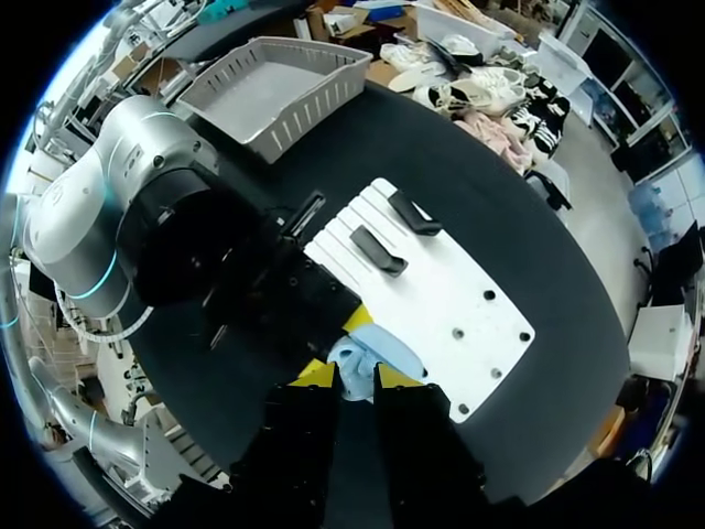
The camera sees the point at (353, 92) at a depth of 29.6 cm.
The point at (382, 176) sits 28.6 cm from the camera.
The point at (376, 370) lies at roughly 11.1 cm from the camera.
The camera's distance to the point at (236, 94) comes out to 34.2 cm.
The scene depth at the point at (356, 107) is 30.7 cm.
